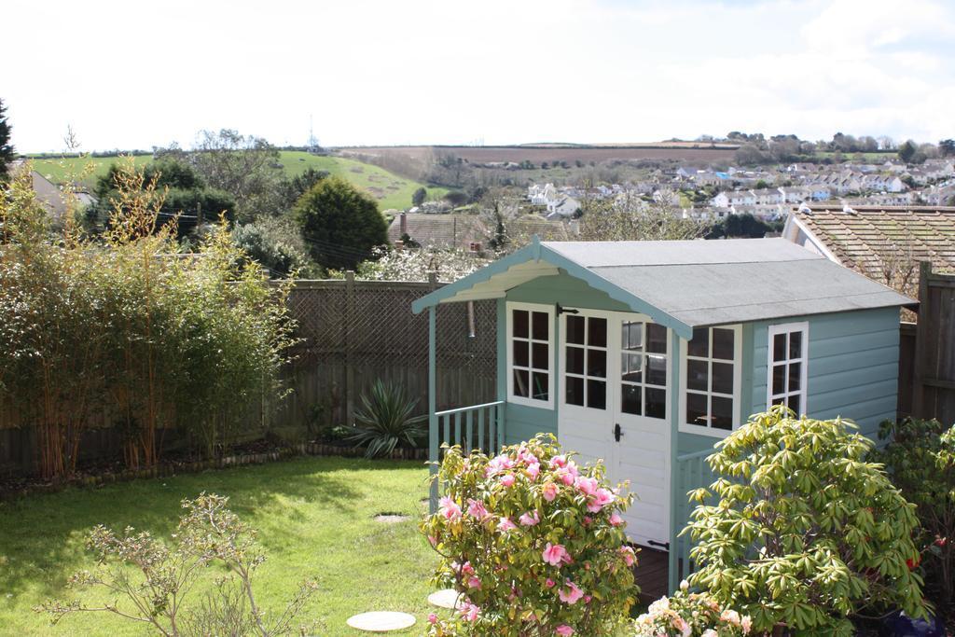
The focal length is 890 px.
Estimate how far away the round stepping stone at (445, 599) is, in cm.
622.7
